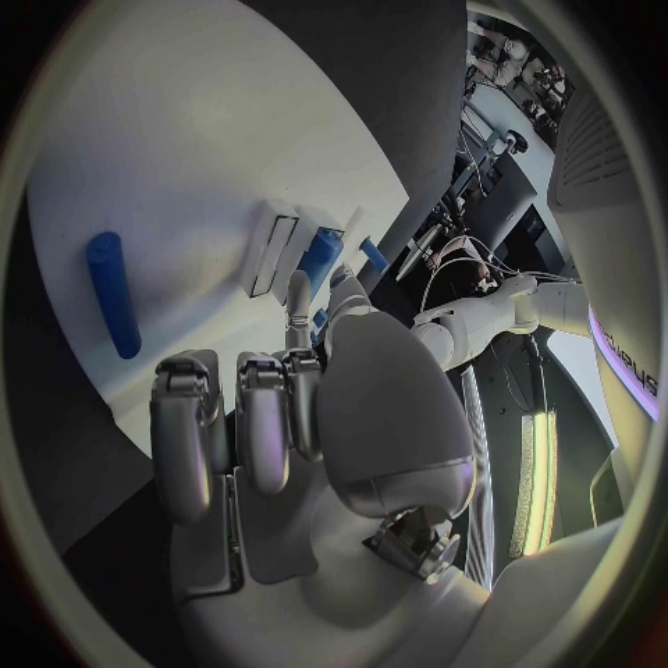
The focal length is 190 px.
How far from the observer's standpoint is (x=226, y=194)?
7.2cm

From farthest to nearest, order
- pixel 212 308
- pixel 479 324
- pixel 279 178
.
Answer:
1. pixel 479 324
2. pixel 212 308
3. pixel 279 178

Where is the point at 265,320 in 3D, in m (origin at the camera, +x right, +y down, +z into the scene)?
(-0.068, -0.011, 0.191)

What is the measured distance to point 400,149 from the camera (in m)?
0.156

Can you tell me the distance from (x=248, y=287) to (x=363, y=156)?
0.404 feet

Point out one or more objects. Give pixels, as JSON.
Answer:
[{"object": "cylinder", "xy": [113, 291]}]

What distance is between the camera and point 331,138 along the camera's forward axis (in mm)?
92

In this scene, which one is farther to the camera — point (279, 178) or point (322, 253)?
point (322, 253)

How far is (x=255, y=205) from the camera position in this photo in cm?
9.0

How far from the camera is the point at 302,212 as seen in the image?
11.4 centimetres

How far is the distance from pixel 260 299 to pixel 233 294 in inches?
1.41

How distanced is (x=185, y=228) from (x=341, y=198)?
123 millimetres

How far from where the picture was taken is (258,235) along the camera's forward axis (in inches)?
4.03

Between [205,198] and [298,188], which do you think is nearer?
[205,198]

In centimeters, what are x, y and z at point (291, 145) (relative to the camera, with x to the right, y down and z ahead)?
(-2.0, -8.0, 7.9)

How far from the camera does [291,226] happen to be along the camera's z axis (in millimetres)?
106

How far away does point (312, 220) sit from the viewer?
11.6 centimetres

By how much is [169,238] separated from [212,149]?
0.120ft
